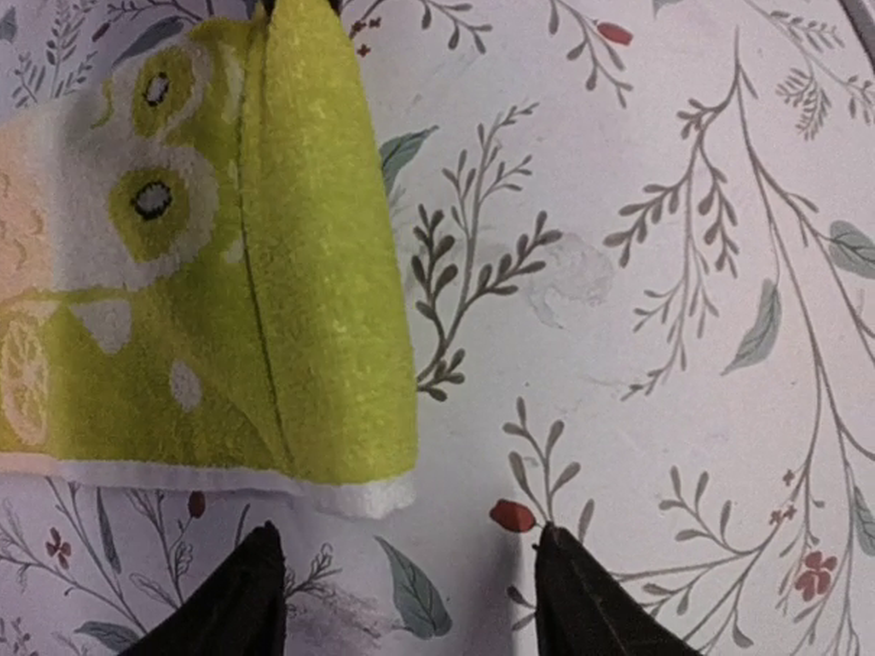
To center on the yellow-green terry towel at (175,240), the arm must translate left.
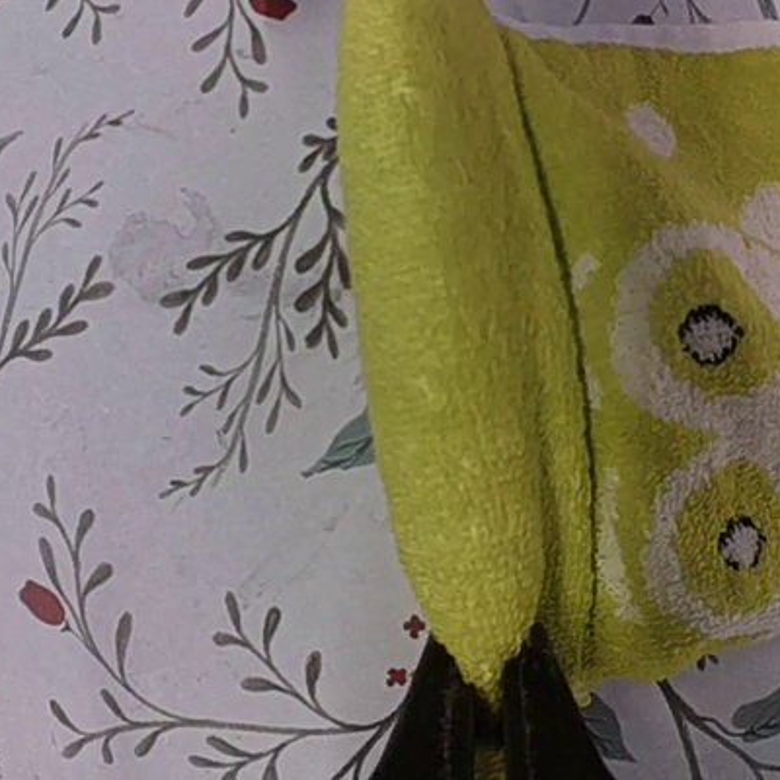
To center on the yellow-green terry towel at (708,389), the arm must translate right.
